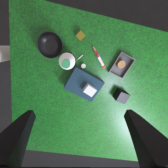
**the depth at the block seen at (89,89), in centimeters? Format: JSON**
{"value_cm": 48.7}

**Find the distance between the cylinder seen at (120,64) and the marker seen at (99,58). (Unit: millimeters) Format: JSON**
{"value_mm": 109}

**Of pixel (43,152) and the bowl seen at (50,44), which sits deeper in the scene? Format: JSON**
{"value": "pixel (43,152)"}

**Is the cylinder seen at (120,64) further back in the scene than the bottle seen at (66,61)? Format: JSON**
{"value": true}

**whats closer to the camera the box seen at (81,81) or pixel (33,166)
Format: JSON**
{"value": "box seen at (81,81)"}

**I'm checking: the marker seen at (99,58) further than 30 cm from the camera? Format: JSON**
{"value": true}

